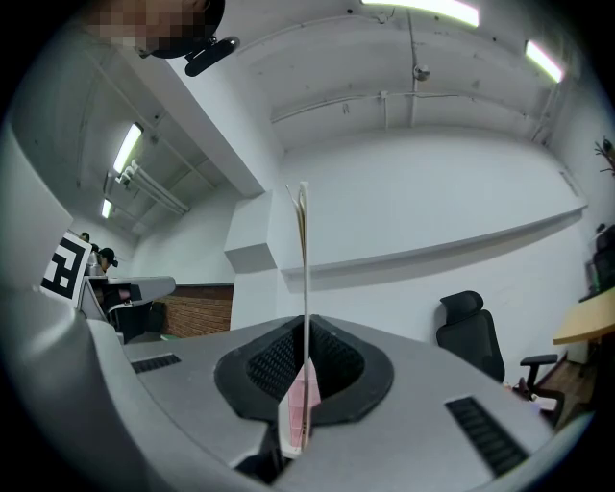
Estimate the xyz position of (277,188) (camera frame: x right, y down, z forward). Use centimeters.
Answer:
(-32.8, -59.6, 149.4)

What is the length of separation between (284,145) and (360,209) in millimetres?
1505

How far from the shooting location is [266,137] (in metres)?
1.382

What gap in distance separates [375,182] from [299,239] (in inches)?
32.64

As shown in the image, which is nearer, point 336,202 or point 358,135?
point 336,202

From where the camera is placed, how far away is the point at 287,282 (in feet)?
3.726

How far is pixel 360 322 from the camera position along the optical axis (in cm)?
87.7

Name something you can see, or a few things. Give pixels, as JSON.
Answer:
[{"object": "notebook", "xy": [304, 280]}]

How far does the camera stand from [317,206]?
1219 mm

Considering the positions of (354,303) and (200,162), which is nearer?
(354,303)

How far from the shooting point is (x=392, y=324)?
0.803 meters

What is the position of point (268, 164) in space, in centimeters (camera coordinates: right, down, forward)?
(-40.3, -81.9, 136.4)

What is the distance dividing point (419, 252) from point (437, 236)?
6.49 inches

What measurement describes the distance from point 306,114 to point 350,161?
85.0 cm

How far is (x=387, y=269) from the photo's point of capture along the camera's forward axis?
0.965 metres

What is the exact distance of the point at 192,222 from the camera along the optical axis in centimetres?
202.4

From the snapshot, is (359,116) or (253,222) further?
(359,116)

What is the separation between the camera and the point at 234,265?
1.125 meters
